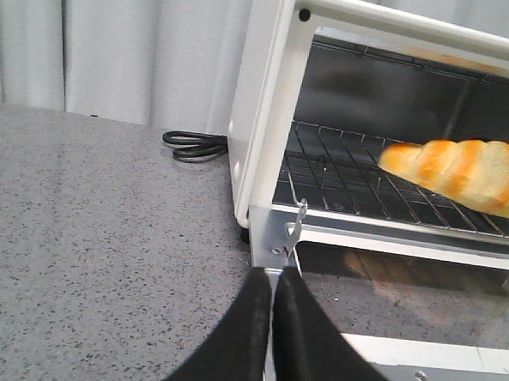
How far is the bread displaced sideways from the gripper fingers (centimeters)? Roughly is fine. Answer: right by 16 centimeters
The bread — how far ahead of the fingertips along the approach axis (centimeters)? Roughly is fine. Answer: roughly 21 centimeters
